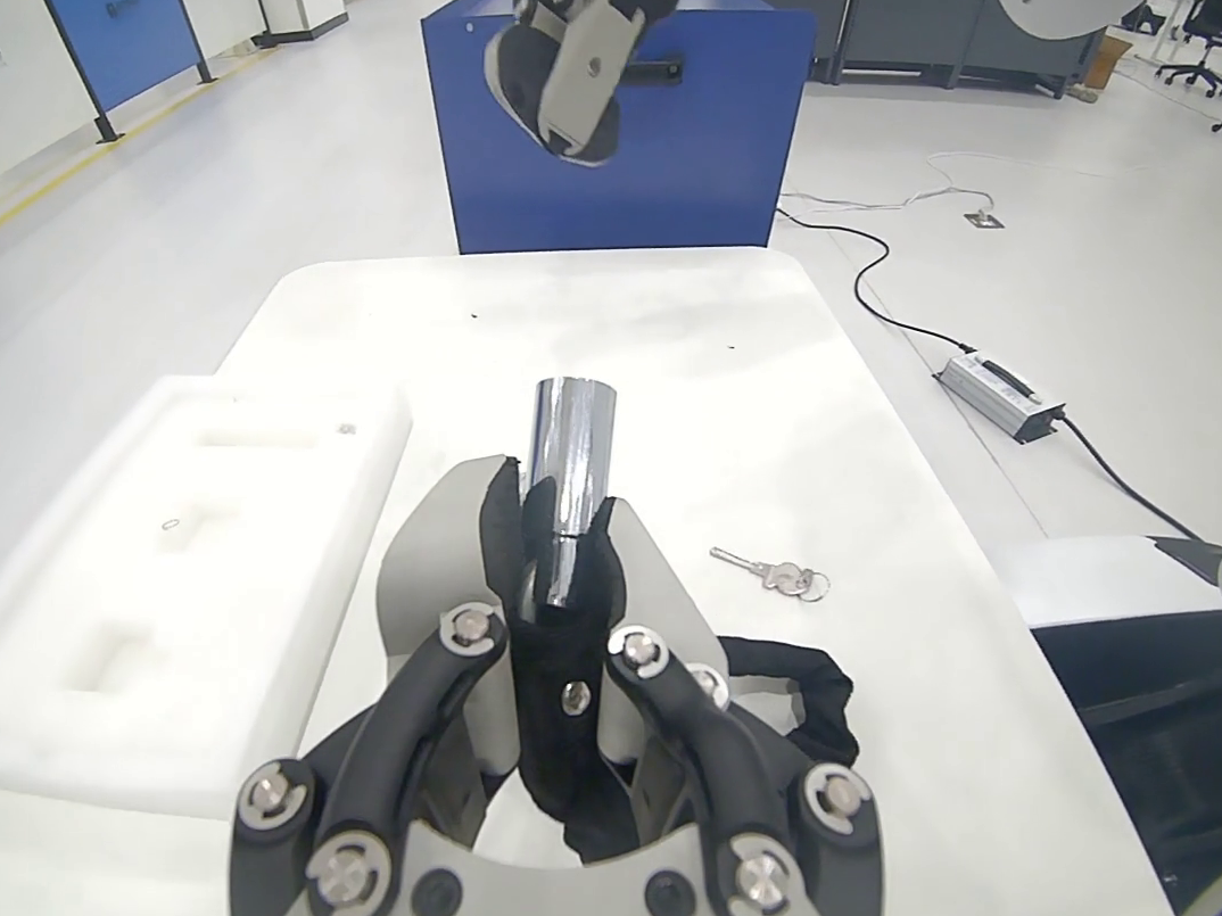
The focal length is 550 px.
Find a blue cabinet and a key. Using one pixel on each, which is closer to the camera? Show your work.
Blue cabinet: pixel (692, 154), depth ~ 60.2 cm
Key: pixel (776, 572), depth ~ 33.6 cm
Depths: 33.6 < 60.2
Closer to the camera: key
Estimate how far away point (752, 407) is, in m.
0.441
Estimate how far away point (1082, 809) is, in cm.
24.2
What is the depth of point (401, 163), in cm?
261.0
